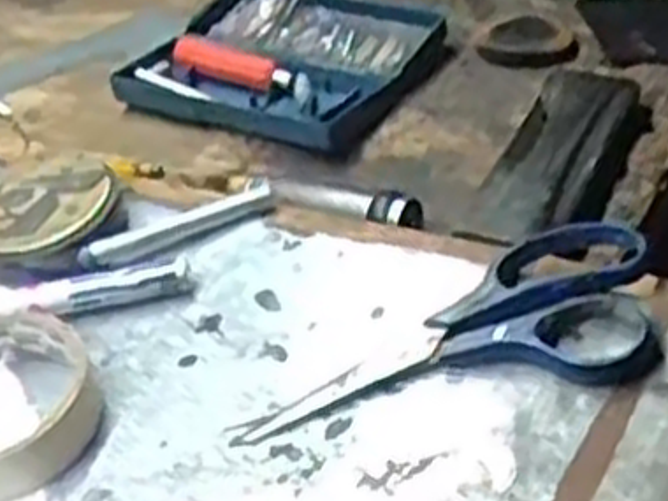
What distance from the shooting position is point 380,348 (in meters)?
0.500

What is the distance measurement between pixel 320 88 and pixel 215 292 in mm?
192

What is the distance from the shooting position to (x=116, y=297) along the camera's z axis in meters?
0.559

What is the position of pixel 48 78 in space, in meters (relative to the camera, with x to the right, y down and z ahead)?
(-0.174, -0.105, 0.773)

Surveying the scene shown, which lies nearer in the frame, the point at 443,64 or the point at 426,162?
the point at 426,162

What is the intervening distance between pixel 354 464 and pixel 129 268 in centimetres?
15.8

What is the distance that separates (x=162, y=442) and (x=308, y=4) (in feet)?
1.181

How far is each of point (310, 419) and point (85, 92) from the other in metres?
0.344

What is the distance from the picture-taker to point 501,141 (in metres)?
0.652

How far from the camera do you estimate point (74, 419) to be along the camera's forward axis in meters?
0.505

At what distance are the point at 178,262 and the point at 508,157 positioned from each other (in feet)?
0.589

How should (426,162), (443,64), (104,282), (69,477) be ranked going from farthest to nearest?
(443,64), (426,162), (104,282), (69,477)

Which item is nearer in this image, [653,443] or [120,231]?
[653,443]

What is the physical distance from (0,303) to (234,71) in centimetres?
22.2

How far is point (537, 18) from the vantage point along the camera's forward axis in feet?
2.376

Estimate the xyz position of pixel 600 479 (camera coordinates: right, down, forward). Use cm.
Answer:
(9.5, 8.1, 43.0)

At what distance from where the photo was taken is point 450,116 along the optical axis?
2.222 feet

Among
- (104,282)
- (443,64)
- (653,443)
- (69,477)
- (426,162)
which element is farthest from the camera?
(443,64)

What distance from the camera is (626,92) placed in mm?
653

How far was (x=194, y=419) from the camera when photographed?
1.645 ft

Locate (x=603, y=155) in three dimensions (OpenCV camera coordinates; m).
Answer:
(0.135, -0.048, 0.609)

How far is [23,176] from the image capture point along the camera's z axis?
61.4 centimetres
